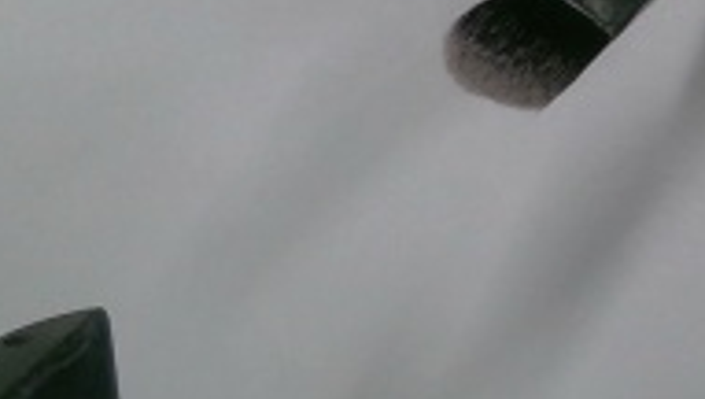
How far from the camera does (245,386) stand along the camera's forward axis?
0.174 meters

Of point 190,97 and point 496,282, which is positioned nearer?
point 496,282

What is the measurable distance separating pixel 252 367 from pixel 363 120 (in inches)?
2.97

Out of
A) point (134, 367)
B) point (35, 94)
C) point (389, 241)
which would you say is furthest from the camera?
point (35, 94)

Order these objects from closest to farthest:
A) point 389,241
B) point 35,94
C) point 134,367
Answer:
point 134,367, point 389,241, point 35,94

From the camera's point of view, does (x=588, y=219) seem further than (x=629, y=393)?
Yes

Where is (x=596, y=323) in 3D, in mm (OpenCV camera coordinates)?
(58, 30, 187)

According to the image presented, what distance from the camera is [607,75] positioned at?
0.232 metres

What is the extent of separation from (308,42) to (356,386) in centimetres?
10.3

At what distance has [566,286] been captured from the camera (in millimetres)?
192

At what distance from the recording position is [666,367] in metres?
0.181

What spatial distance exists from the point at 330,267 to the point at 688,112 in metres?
0.114

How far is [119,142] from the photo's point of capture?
0.210m

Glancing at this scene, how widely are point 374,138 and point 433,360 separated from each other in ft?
0.211

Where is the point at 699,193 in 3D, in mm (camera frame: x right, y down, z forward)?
(93, -1, 210)

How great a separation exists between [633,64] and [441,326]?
105mm

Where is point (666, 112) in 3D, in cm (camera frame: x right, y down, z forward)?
(8.9, -2.4, 22.5)

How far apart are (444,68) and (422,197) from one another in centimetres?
4.5

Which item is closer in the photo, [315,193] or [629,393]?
[629,393]

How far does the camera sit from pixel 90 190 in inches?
7.92

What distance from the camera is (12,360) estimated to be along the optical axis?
8.0 centimetres

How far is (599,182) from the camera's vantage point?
0.690 ft

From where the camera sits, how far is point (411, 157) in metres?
0.212
